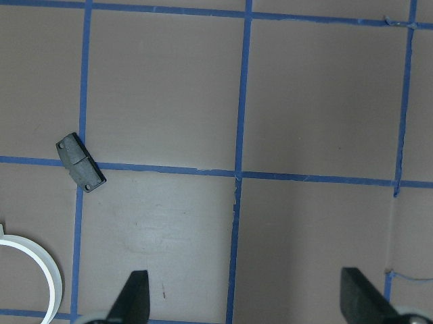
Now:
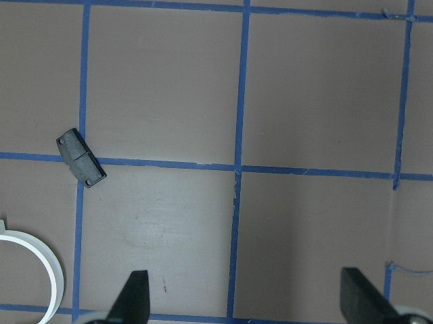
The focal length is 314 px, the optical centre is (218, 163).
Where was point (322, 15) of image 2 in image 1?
[324, 22]
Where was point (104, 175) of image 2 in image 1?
[104, 180]
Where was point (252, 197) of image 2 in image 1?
[252, 203]
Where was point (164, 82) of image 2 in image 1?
[164, 87]
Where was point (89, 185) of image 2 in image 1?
[89, 190]
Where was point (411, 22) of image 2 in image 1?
[412, 29]
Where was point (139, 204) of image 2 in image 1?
[139, 210]
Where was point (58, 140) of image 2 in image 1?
[58, 144]
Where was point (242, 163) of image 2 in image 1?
[242, 169]
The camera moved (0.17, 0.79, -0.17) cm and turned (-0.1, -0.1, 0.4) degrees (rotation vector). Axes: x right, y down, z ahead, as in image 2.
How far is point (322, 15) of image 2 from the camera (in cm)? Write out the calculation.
Same point in image 1: (324, 22)
Lens distortion: small
Without the rotation = (324, 22) rotated by (0.1, 0.1, -0.4) degrees = (324, 21)
Parallax in y = 21 - 15 = 6 px, too small to triangulate
Estimated depth ~ 47.1 cm
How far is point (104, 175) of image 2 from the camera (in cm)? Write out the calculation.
Same point in image 1: (104, 180)
Lens distortion: small
Without the rotation = (104, 180) rotated by (0.1, 0.1, -0.4) degrees = (105, 180)
Parallax in y = 180 - 175 = 5 px, too small to triangulate
Estimated depth ~ 47.6 cm
